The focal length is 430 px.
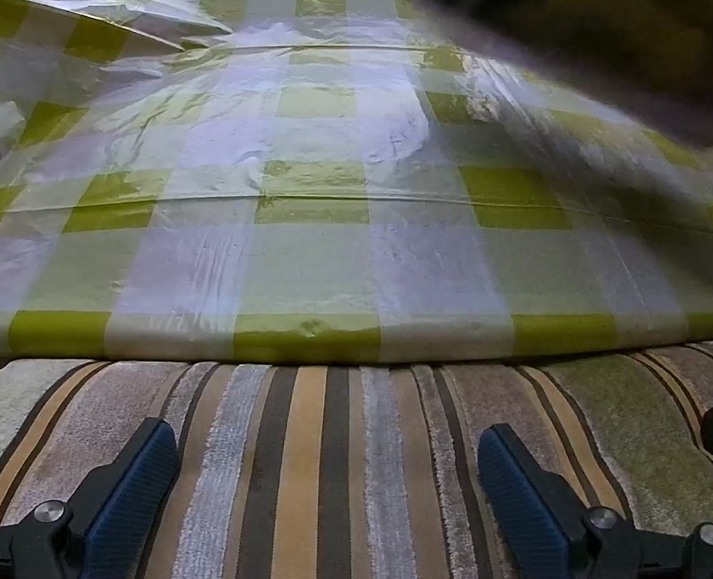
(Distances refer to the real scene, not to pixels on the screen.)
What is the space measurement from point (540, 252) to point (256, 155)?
16.7cm

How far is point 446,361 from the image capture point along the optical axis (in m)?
0.17

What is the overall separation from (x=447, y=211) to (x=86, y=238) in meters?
0.19

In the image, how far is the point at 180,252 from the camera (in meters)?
0.19

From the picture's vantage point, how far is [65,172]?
23.3cm

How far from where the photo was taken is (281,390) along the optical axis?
0.13 metres

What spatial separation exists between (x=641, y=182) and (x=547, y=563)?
0.30m

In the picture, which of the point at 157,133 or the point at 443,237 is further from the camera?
the point at 157,133

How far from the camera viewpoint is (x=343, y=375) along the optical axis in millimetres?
151

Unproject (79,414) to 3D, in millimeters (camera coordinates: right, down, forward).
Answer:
(-88, 39, 113)

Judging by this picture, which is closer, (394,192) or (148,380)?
(148,380)

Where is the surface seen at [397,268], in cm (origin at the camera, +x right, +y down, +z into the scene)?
(1.8, -0.9, 19.0)

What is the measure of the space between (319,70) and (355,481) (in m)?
0.33

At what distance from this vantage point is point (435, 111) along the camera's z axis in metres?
0.29

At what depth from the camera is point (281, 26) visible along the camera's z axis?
0.39m

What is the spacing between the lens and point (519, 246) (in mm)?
204

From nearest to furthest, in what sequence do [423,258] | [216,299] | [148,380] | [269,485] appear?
1. [269,485]
2. [148,380]
3. [216,299]
4. [423,258]
